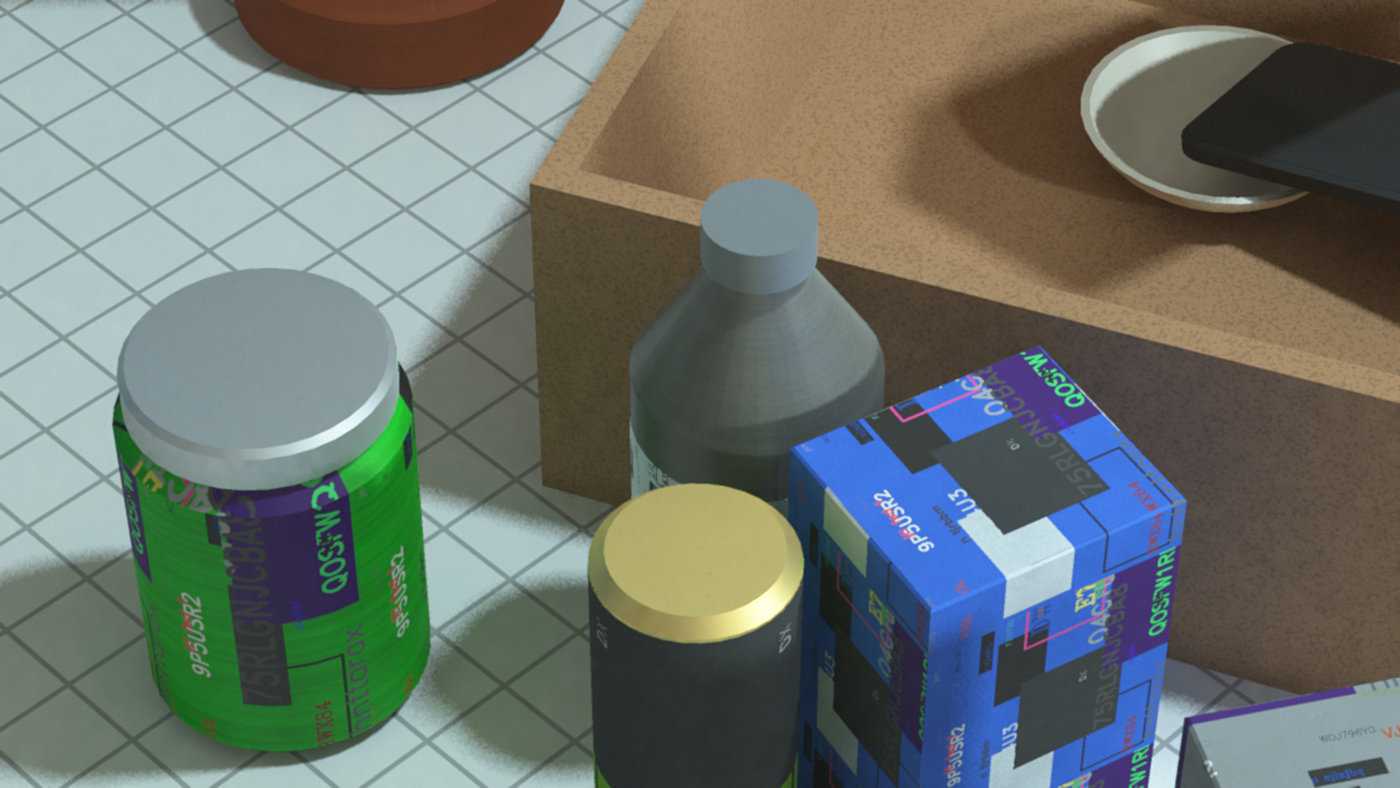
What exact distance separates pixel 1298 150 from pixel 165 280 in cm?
36.3

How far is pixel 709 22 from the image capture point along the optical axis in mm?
1088

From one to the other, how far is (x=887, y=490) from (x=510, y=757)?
0.551 ft

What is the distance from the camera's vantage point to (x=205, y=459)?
0.924 m

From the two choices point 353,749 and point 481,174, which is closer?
point 353,749

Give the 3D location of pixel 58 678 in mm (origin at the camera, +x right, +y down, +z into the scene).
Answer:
(-184, 81, 1024)

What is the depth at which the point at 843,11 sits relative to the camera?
1.239 m

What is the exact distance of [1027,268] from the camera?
114.7 centimetres

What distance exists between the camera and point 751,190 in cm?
91.6

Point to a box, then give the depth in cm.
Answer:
(983,590), 86.9 cm

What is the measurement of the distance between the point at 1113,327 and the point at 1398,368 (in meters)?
0.192

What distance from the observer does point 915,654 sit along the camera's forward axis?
881mm

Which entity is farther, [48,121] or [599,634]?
[48,121]

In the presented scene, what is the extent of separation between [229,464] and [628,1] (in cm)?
37.6

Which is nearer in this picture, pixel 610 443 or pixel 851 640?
pixel 851 640

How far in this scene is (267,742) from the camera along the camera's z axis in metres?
0.994

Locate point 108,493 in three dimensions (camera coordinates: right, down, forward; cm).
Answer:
(-17.8, 3.0, 107.8)

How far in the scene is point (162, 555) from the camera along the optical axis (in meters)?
0.956
